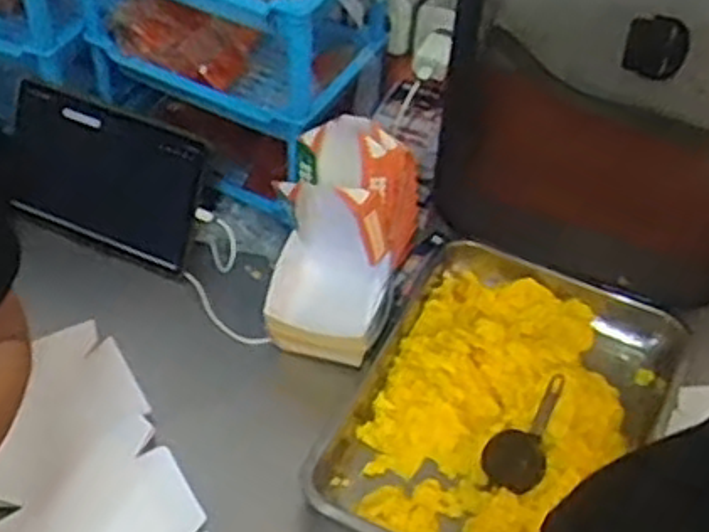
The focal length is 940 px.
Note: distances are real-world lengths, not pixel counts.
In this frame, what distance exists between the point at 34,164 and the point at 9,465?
379 millimetres

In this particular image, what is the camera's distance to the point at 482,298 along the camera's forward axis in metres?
1.074

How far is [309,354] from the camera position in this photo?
3.274 ft

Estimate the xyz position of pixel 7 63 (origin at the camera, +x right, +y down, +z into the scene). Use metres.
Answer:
(-0.416, -0.243, 1.112)

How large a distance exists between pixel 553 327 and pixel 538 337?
1.02 inches

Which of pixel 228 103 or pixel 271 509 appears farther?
pixel 228 103

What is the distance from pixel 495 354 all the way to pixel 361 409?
0.501 ft

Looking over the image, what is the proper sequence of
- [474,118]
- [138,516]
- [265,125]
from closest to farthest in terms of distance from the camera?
1. [138,516]
2. [265,125]
3. [474,118]

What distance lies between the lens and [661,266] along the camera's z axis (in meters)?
1.257

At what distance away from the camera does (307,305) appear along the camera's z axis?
3.156ft

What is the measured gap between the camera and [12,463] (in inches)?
34.86

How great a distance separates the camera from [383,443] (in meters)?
0.945

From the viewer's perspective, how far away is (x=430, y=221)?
1.159m

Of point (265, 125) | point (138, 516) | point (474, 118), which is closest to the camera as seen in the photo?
point (138, 516)

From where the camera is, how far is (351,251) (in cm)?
104.7

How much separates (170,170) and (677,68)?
56.3 centimetres

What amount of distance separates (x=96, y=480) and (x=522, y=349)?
0.450m

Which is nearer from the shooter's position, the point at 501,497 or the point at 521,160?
the point at 501,497

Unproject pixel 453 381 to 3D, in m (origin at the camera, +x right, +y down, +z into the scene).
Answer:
(0.100, 0.116, 0.959)

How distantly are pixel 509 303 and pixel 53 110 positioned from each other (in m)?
0.566

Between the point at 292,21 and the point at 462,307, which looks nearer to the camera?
the point at 292,21

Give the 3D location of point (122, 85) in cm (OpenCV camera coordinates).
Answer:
(-27.9, -21.7, 111.6)

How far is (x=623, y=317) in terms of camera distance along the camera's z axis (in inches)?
41.67
